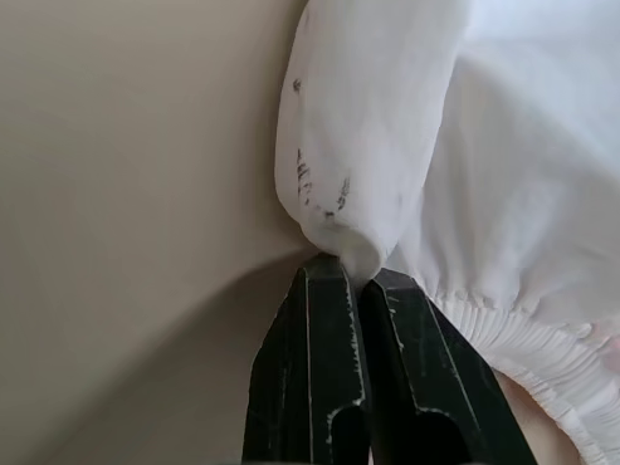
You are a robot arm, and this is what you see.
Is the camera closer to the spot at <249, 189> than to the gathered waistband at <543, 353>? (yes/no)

Yes.

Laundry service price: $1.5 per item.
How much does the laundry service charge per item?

The laundry service charges $1.5 per item.

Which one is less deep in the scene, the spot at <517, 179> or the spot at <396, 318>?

The spot at <396, 318>.

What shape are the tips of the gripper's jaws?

Angular and tapered

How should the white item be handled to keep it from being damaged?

Grip it gently and avoid tugging hard, so it doesn't tear or snag.

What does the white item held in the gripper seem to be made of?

Soft fabric

